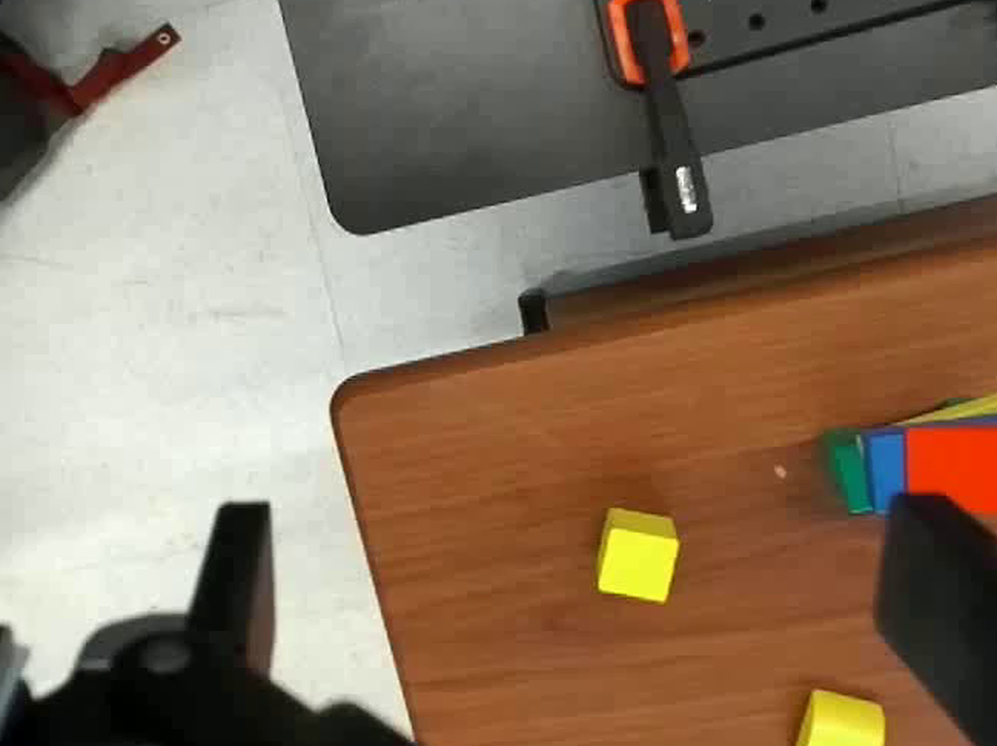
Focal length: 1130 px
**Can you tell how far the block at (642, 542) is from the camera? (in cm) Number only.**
49.1

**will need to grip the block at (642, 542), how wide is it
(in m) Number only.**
0.033

